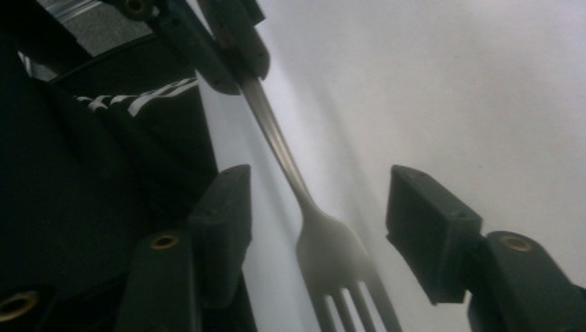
[request] distance from camera to the surface at (256, 262)? Answer in a sentence.
[reply] It's 0.158 m away.
[request] Report the depth value at the surface at (473, 26). Tell me briefly.
[reply] Somewhere near 0.160 m.
[request] How far back from the lens is the surface at (289, 65)? Tell me briefly.
[reply] Depth: 0.177 m.
[request] Find the difference in distance from the camera, the surface at (15, 22) versus the surface at (382, 83). Tell me briefly.
[reply] by 0.144 m
[request] The surface at (516, 72) is how far from the camera? Tell me briefly.
[reply] About 0.151 m.
